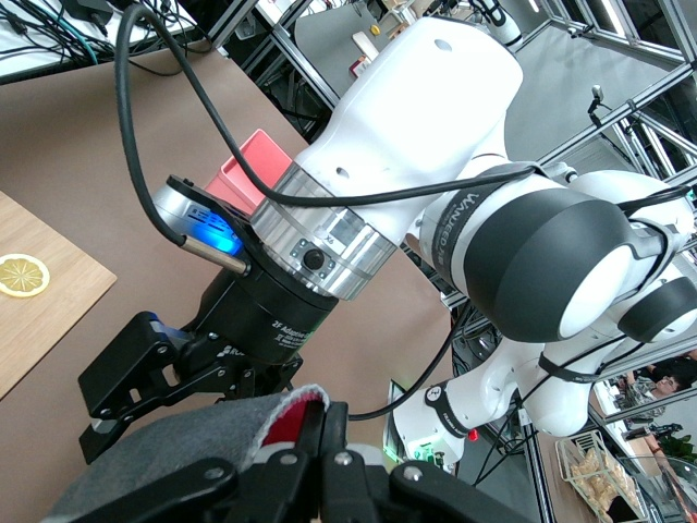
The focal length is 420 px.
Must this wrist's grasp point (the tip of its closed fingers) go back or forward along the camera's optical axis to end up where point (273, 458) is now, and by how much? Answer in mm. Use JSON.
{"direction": "back", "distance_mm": 46}

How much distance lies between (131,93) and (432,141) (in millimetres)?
846

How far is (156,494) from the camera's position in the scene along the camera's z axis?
0.10 m

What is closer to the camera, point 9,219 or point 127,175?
point 9,219

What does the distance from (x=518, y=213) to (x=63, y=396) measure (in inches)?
21.69

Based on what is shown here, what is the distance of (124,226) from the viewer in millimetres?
700

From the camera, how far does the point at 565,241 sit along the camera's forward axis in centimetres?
26.6

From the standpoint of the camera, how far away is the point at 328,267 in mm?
297

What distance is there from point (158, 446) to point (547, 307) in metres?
0.23

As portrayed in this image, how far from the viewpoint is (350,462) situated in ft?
0.38

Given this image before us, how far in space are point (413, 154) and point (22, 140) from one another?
0.67m

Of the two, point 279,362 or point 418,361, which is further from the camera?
point 418,361

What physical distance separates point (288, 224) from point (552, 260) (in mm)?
176

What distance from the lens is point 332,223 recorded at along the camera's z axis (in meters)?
0.29

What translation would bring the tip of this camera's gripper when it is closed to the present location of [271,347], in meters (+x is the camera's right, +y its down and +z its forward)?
(-0.051, 0.000, 0.162)

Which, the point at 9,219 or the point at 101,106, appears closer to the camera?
the point at 9,219

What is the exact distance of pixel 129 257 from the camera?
0.68m

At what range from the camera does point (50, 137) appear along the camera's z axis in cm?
67.7

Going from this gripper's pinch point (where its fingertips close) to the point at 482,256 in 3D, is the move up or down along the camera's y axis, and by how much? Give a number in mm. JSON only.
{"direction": "up", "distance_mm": 69}

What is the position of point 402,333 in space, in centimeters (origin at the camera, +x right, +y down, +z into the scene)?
(14.9, 19.9, 124.4)

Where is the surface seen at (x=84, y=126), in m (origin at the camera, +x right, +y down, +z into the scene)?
(-0.473, -0.247, 0.740)

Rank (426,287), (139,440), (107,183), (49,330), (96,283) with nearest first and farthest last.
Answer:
(139,440) < (49,330) < (96,283) < (107,183) < (426,287)

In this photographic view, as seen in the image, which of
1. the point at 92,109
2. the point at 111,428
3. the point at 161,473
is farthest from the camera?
the point at 92,109

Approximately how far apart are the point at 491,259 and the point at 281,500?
22.9cm

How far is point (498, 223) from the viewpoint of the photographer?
28.7cm

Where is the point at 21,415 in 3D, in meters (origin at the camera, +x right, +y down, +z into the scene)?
(-0.370, 0.167, 0.469)

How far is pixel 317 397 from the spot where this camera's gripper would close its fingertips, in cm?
1.3
